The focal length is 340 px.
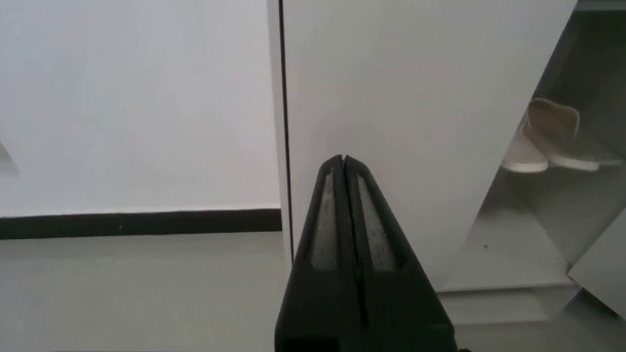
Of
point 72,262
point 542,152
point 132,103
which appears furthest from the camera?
point 72,262

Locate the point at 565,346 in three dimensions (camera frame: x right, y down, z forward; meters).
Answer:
(0.399, 0.269, 0.518)

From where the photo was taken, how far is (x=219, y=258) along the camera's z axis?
2.045 ft

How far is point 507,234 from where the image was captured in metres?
0.53

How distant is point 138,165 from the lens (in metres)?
0.57

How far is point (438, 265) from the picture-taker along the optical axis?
40.2 centimetres

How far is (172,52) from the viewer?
18.05 inches

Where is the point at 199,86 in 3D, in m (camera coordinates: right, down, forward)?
(-0.164, -0.129, 0.489)

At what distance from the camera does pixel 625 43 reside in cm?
39.7

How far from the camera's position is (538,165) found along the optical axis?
35.8cm

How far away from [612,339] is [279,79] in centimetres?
66.9

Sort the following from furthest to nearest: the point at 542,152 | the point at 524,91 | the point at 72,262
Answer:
the point at 72,262 → the point at 542,152 → the point at 524,91

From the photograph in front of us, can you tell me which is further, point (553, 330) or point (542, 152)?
point (553, 330)

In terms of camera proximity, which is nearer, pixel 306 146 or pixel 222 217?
pixel 306 146

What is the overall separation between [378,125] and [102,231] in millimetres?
611

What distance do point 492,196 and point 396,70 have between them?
44.9cm

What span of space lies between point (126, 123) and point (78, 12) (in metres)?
0.16

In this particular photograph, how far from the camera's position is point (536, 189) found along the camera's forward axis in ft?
1.81

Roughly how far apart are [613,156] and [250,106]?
47.5 centimetres

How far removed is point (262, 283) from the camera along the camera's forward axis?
1.921 feet

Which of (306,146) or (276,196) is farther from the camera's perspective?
(276,196)

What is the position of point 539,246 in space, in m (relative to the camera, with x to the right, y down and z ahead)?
(0.349, 0.109, 0.511)

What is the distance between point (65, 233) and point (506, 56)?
30.08 inches
